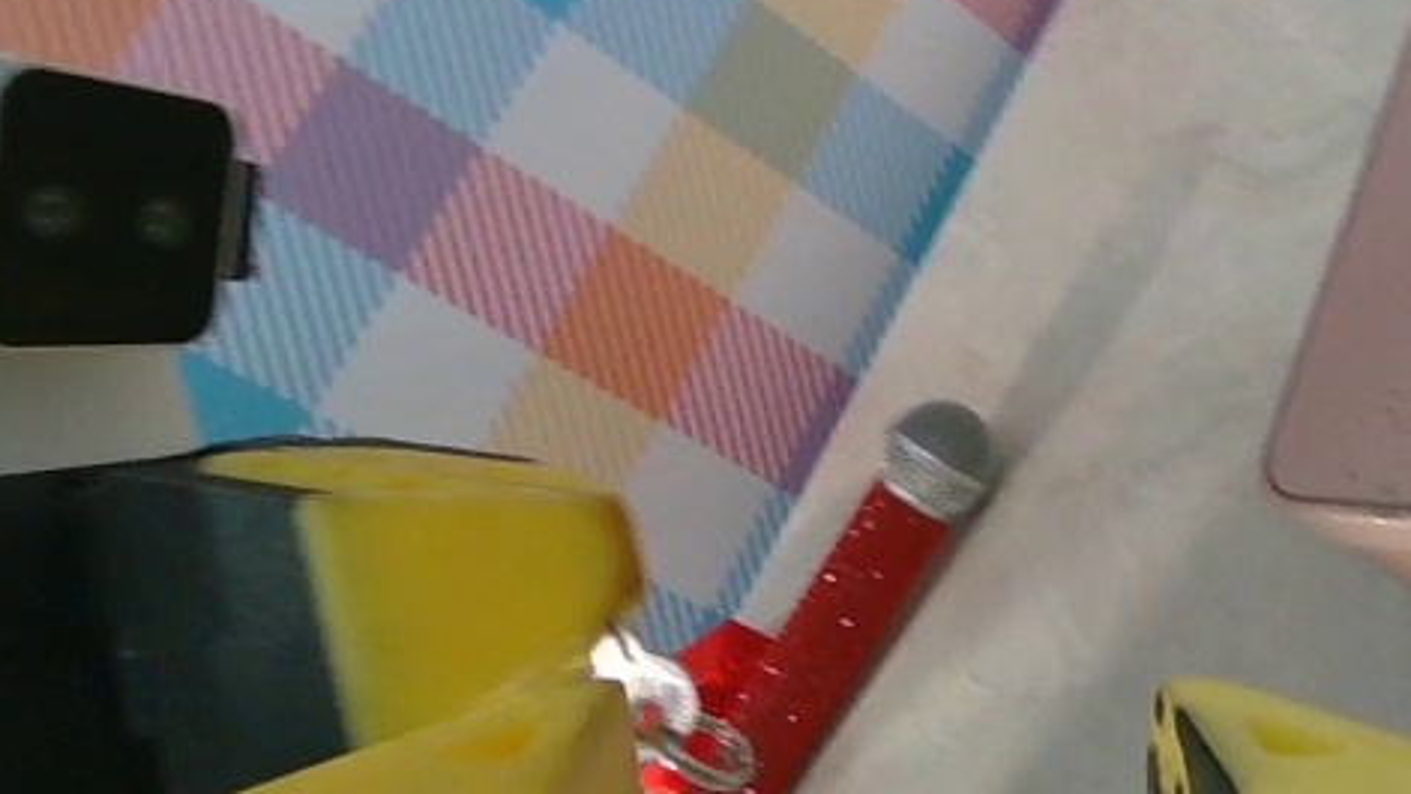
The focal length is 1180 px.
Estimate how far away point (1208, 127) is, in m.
0.540
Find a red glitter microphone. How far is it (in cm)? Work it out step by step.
Position in the image: (795, 693)
Edge pixels: (796, 612), (874, 662)
Size in the image = √((874 − 796)² + (662 − 612)²) = 93 px
Real size ≈ 4.1 cm
Depth = focal length × real size / size in the image = 1180 × 4.1 / 93 = 52.0 cm
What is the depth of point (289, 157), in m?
0.633
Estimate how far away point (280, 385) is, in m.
0.628
